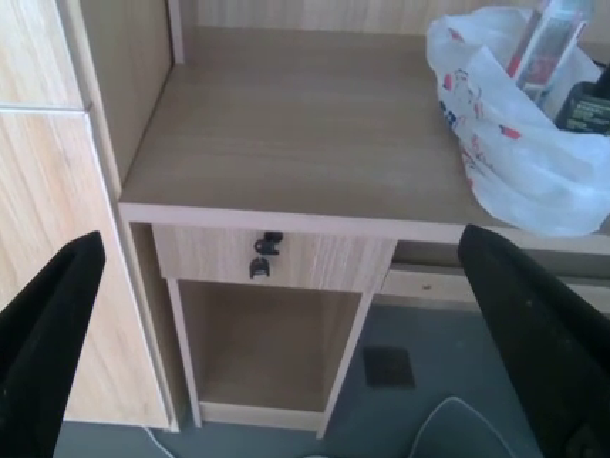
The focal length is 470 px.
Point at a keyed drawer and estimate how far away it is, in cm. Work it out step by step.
Location: (323, 262)
Edge pixels: (158, 252), (388, 266)
Span in the image = √((388 − 158)² + (266 − 252)²) = 230 px
Real span ≈ 28.1 cm
Depth = focal length × real span ÷ span in the image = 470 × 28.1 ÷ 230 = 57.4 cm
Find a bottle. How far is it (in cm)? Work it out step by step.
Location: (556, 33)
Edge pixels: (525, 30), (568, 54)
Span in the image = √((568 − 525)² + (54 − 30)²) = 49 px
Real span ≈ 5.3 cm
Depth = focal length × real span ÷ span in the image = 470 × 5.3 ÷ 49 = 50.8 cm
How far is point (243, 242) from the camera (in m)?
0.540
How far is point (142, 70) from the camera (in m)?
0.558
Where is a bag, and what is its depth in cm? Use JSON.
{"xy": [553, 177], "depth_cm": 42.8}
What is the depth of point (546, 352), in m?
0.092
